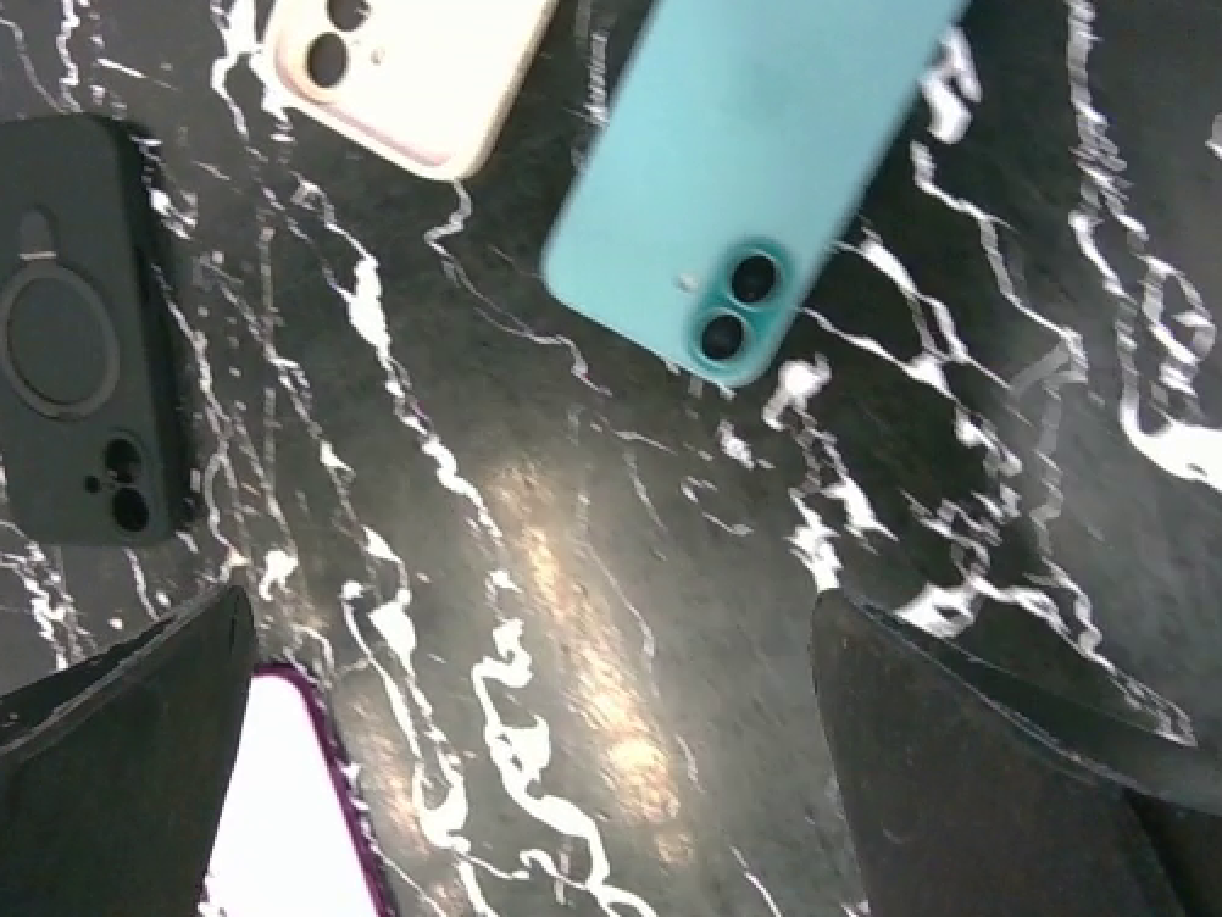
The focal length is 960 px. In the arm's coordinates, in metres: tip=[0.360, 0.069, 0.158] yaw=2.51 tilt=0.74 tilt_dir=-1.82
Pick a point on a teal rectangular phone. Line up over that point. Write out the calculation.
Teal rectangular phone: pixel (789, 125)
Spot straight below the gripper: (696, 460)
Gap right in the image ≈ 0.025 m
Gap up in the image ≈ 0.093 m
Image right, in the arm's axes = (cos(yaw), sin(yaw)) = (cos(2.51), sin(2.51)) = (-0.807, 0.590)
Image up, in the arm's axes = (-sin(yaw), cos(yaw)) = (-0.590, -0.807)
Move = gap right × image right + gap up × image up = 0.025 × (-0.807, 0.590) + 0.093 × (-0.590, -0.807) = (-0.075, -0.060) m
Goal = tip + move = (0.360, 0.069) + (-0.075, -0.060) = (0.285, 0.009) m
Length of the move = √((-0.075)² + (-0.060)²) = 0.096 m
Already lined up (within 0.02 m)? 0.096 ≥ 0.02, so no
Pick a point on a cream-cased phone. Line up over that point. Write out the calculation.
Cream-cased phone: pixel (425, 18)
Spot straight below the gripper: (696, 460)
Gap right in the image ≈ -0.079 m
Gap up in the image ≈ 0.129 m
Image right, in the arm's axes = (cos(yaw), sin(yaw)) = (cos(2.51), sin(2.51)) = (-0.807, 0.590)
Image up, in the arm's axes = (-sin(yaw), cos(yaw)) = (-0.590, -0.807)
Move = gap right × image right + gap up × image up = -0.079 × (-0.807, 0.590) + 0.129 × (-0.590, -0.807) = (-0.012, -0.151) m
Goal = tip + move = (0.360, 0.069) + (-0.012, -0.151) = (0.348, -0.082) m
Length of the move = √((-0.012)² + (-0.151)²) = 0.151 m
Already lined up (within 0.02 m)? 0.151 ≥ 0.02, so no
